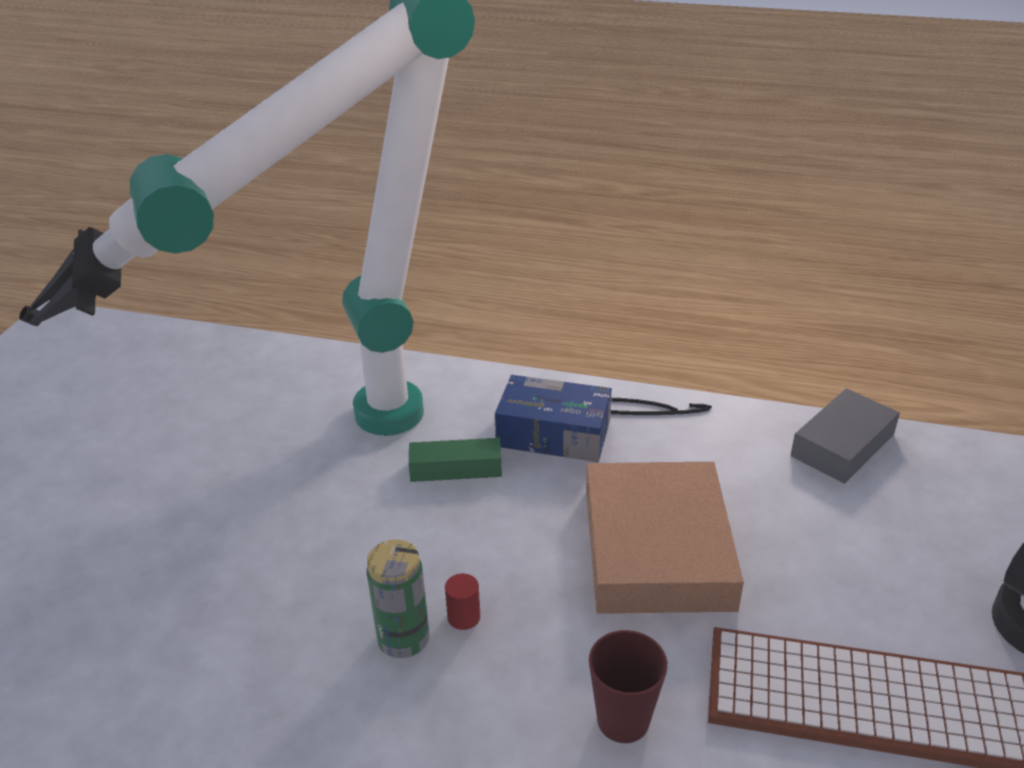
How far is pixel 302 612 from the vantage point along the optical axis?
125.9 cm

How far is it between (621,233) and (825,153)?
1020 millimetres

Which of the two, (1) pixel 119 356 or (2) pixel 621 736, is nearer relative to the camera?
(2) pixel 621 736

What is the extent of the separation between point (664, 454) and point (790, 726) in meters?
0.480

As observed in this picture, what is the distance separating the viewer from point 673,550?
4.121 feet

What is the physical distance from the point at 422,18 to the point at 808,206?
8.263 ft

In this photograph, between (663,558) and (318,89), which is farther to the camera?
(663,558)

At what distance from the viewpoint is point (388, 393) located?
4.948 ft

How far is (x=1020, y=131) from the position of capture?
3.902 metres

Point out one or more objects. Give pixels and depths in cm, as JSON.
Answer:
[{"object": "box", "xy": [553, 417], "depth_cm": 145.7}]

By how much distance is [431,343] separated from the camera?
281.9 centimetres

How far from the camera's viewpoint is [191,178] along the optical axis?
3.684 feet

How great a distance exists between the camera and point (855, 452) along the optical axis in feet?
4.638

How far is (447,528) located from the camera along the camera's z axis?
137.2 cm

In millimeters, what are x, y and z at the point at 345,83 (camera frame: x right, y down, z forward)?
(-197, -356, 1177)

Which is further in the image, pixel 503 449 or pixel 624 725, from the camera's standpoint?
pixel 503 449

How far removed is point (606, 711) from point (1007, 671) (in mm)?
480

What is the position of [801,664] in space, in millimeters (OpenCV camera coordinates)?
(339, 329, 1165)
